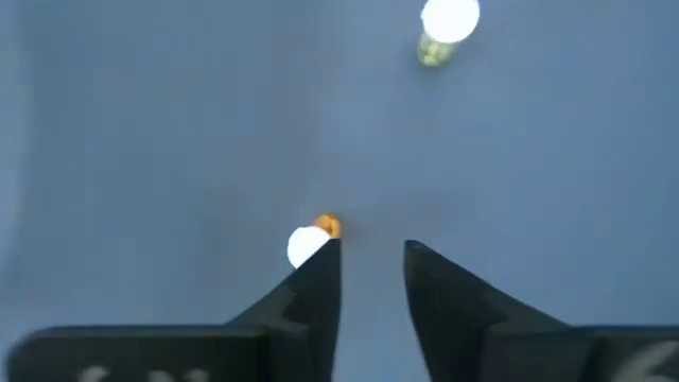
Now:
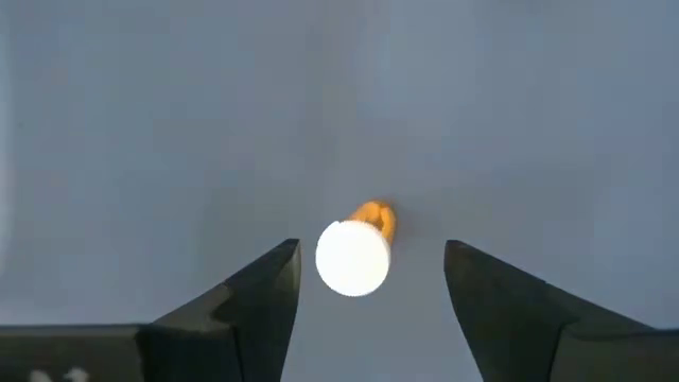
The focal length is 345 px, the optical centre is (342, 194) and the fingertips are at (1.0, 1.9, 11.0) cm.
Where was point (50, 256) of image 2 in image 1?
[56, 254]
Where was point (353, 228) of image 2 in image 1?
[313, 232]
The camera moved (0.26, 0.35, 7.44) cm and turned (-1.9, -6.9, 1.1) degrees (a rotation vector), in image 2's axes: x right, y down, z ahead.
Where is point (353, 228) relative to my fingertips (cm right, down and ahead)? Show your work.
Same point in image 1: (313, 232)
Lens distortion: small
With the camera's turn undone = (313, 232) rotated by (1.9, 6.9, -1.1) degrees = (355, 221)
Disparity in y = 221 − 228 = -7 px, too small to triangulate
Depth by eye ≈ 11.5 cm
Right of the camera = (x − centre x) × depth ÷ focal length = (353 − 342) × 11.5 ÷ 345 = 0.4 cm
Down from the camera = (y − centre y) × depth ÷ focal length = (228 − 194) × 11.5 ÷ 345 = 1.1 cm
Offset = (right, down, depth) − fingertips = (0.4, 1.1, 11.5) − (1.0, 1.9, 11.0) = (-0.6, -0.8, 0.5) cm
Would closing now pinch that exact spot? maybe
